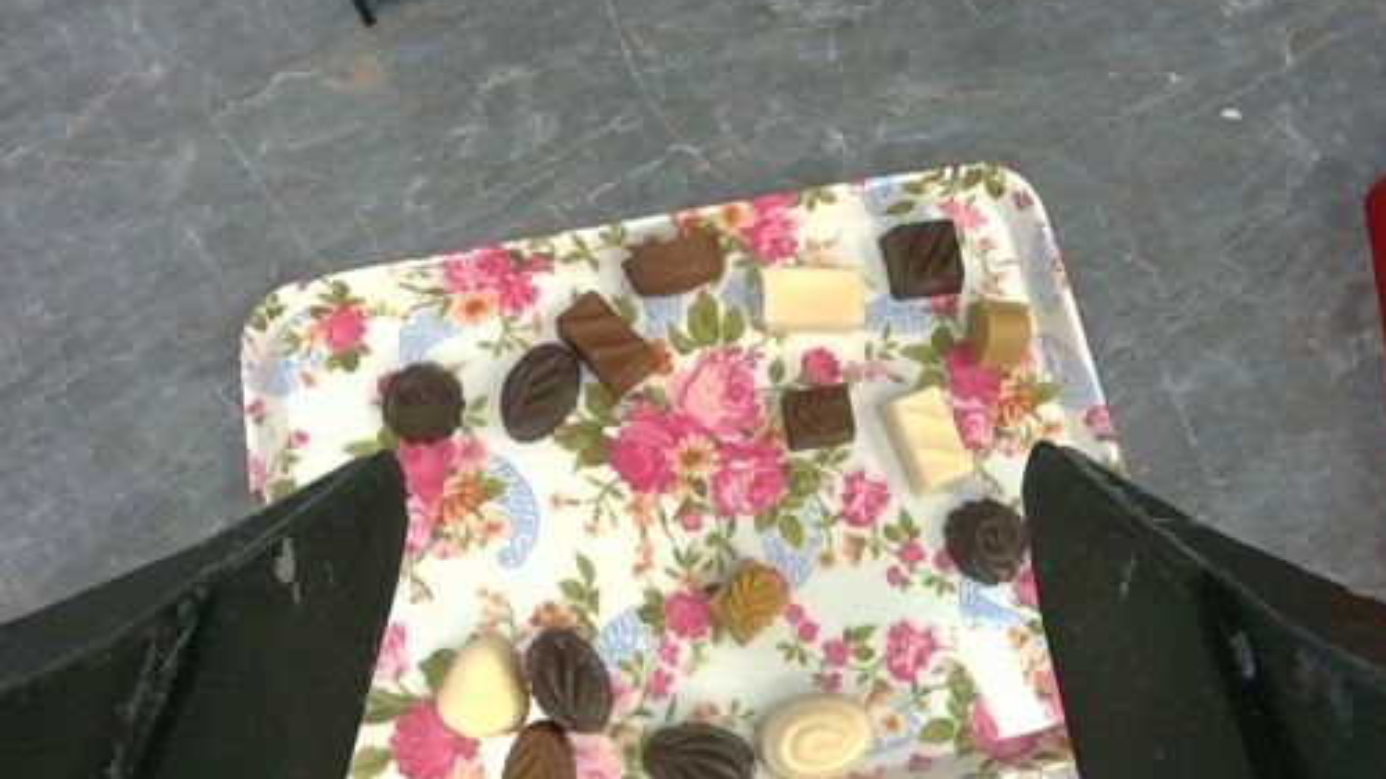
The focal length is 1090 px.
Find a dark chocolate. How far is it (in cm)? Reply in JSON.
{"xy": [921, 253], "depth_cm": 39.9}
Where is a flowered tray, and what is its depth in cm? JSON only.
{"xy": [594, 530], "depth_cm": 37.8}
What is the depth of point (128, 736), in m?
0.080
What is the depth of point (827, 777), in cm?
35.3
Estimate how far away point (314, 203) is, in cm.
41.5
